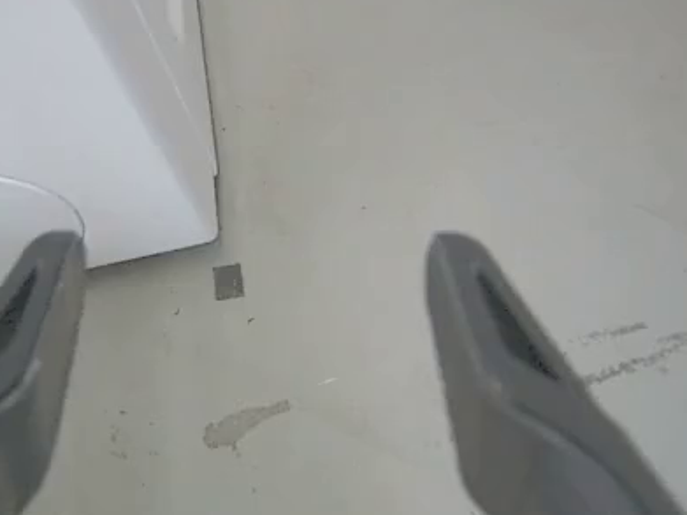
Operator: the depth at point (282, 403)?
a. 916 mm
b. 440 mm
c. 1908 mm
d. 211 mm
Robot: b
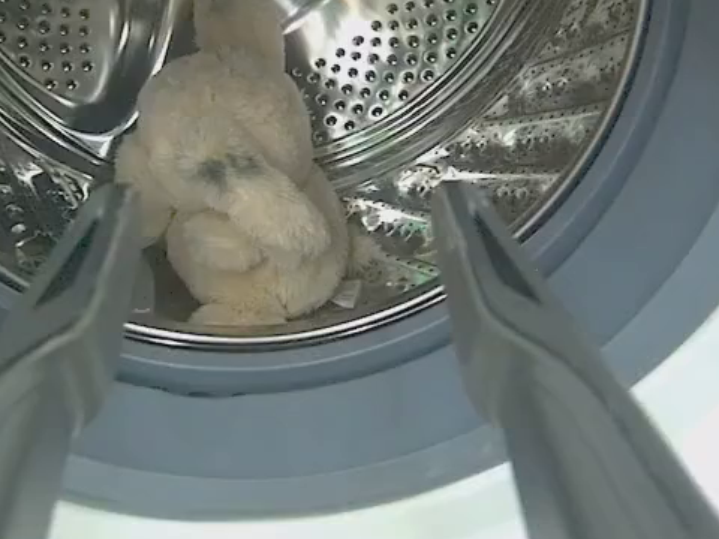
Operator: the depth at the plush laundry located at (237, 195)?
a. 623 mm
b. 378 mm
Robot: b
